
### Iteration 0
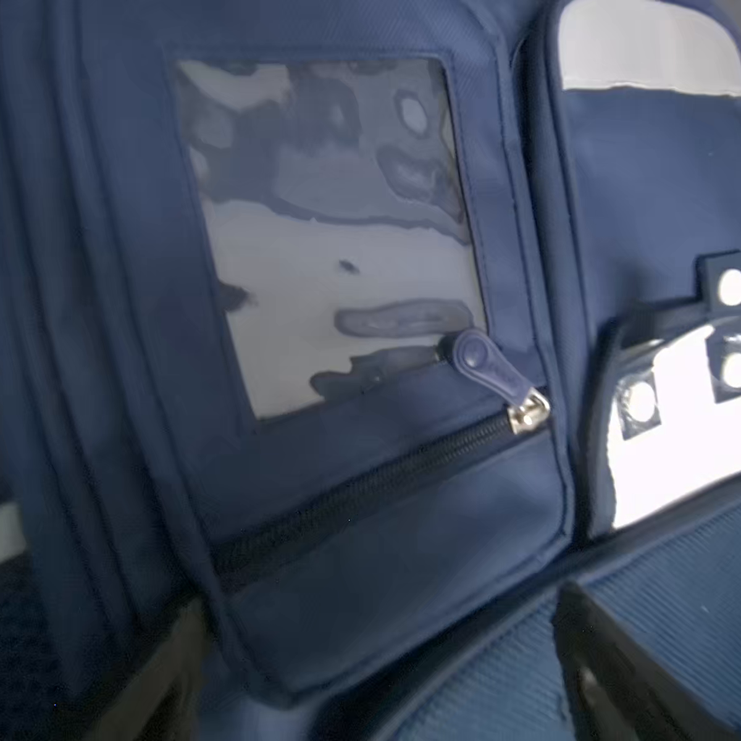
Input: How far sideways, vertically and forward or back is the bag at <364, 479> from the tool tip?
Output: Left: 0.002 m / up: 0.014 m / forward: 0.025 m

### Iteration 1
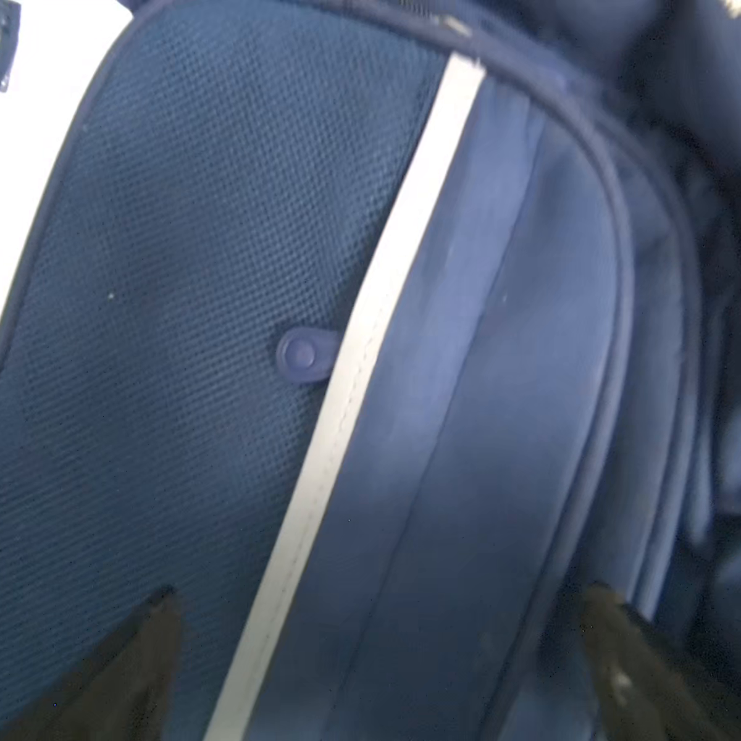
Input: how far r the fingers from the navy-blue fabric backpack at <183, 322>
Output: 0.081 m

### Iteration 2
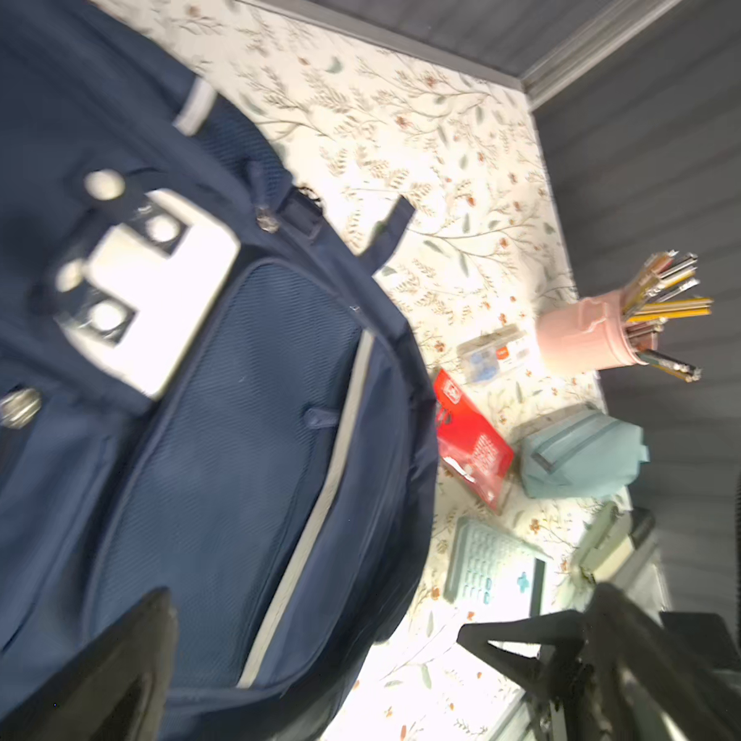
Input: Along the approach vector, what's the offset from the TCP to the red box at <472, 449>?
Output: 0.316 m
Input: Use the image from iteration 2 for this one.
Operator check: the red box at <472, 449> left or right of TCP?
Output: Right
